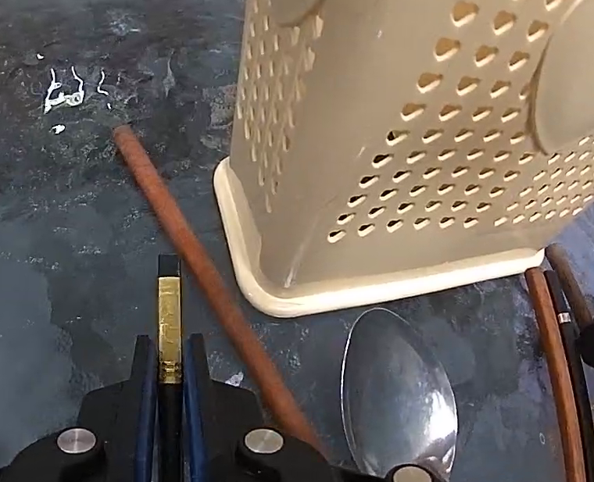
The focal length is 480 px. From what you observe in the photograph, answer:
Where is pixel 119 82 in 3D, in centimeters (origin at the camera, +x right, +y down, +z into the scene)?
(-7.4, -6.9, 18.9)

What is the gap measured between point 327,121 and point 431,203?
0.149 feet

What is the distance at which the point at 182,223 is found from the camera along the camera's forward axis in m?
0.151

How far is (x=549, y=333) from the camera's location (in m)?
0.165

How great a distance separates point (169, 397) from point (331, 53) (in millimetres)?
81

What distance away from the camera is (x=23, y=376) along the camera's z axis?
0.114m

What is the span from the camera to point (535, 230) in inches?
6.24

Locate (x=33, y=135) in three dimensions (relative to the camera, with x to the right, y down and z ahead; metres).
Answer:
(-0.099, -0.041, 0.161)

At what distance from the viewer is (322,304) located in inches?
5.79

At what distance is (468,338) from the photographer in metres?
0.161

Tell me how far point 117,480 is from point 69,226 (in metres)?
0.100

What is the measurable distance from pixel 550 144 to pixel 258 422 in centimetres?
9.2

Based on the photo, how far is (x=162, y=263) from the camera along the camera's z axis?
5.68 inches

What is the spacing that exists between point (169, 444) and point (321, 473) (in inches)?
1.68

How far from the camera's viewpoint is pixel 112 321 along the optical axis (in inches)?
5.16

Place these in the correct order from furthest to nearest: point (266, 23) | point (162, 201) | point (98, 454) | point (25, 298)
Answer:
point (162, 201) → point (25, 298) → point (266, 23) → point (98, 454)

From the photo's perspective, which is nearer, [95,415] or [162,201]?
[95,415]

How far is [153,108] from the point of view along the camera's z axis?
7.25 inches

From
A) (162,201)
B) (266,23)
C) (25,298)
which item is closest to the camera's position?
(266,23)

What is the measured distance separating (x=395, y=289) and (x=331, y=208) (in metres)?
0.060

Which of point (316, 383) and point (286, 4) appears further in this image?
point (316, 383)

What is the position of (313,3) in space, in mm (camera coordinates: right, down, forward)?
(5, -40, 76)

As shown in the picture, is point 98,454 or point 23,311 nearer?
point 98,454
